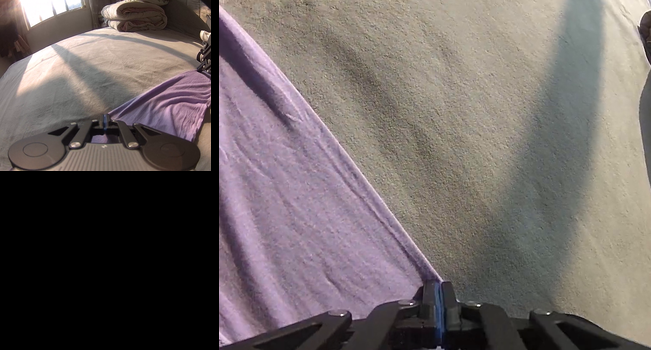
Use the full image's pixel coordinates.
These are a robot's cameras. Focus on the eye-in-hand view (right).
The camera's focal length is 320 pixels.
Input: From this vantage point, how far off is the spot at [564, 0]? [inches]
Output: ~13 inches.
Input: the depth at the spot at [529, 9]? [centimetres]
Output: ~27 centimetres.
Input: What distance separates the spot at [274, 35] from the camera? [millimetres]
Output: ~148 millimetres.
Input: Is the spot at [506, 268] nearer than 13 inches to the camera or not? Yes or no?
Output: Yes.
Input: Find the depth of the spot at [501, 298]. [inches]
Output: ~7 inches.
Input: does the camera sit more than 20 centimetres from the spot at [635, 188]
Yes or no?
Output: Yes.
